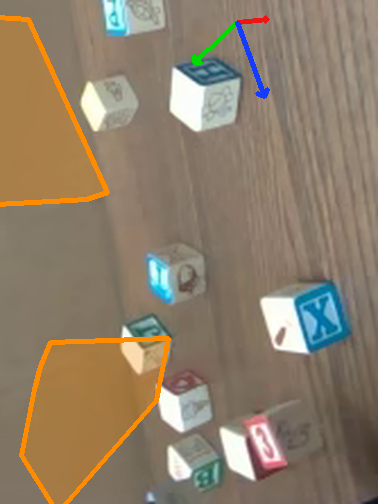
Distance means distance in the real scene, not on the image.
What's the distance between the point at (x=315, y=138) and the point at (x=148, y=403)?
391 mm.
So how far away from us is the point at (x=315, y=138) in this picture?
391 mm.
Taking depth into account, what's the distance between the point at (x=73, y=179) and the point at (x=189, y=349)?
175 mm.
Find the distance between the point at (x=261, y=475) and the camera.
495 mm.
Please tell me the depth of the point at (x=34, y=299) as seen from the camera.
650 mm.
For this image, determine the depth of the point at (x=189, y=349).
598 mm.
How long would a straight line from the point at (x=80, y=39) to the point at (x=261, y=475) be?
361 mm.
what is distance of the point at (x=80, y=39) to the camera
599 mm.
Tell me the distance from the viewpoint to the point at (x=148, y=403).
711 mm.
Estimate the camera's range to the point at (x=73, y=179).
639 mm.
